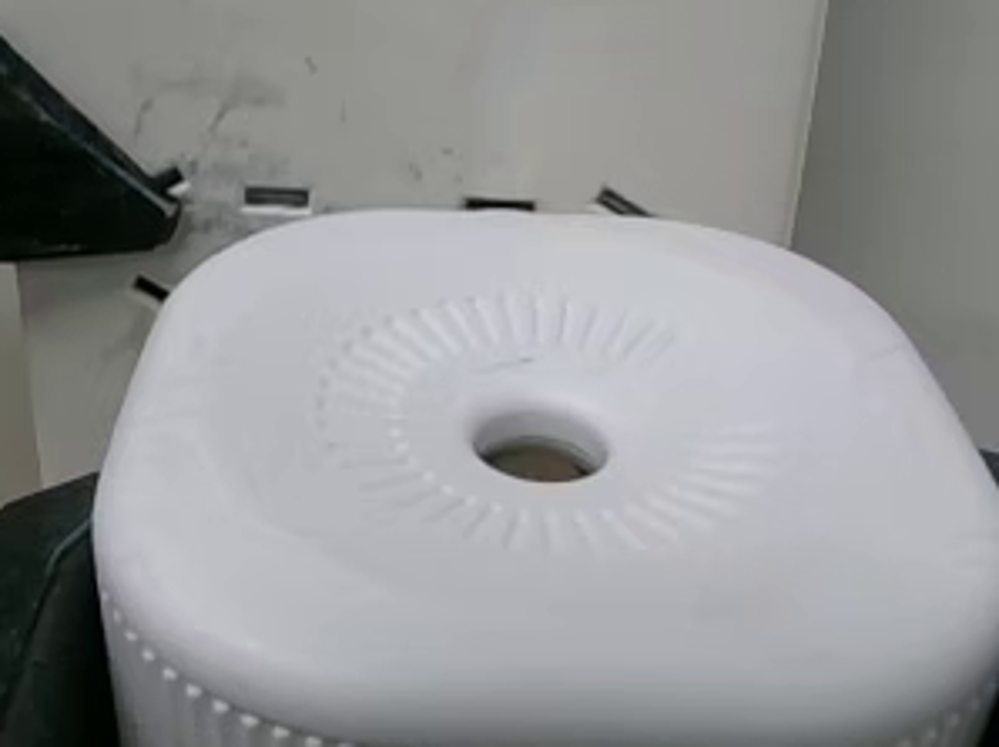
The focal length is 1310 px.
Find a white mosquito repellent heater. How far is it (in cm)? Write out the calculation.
Location: (561, 561)
Endpoints: (113, 662), (991, 690)
Span in pixels = sqrt((991 - 113)**2 + (690 - 662)**2) = 878 px
Actual span ~ 4.9 cm
Depth = focal length * actual span / span in pixels = 1310 * 4.9 / 878 = 7.3 cm
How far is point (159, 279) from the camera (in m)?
0.142
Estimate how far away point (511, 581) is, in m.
0.071
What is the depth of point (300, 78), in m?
0.131
